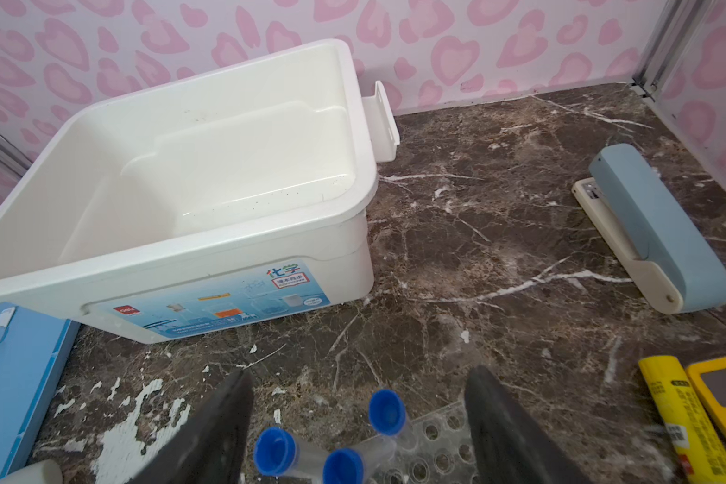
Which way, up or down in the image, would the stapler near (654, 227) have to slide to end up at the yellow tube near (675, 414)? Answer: down
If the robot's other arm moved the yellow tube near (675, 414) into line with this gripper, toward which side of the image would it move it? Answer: left
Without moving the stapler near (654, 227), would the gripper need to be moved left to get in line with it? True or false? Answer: false
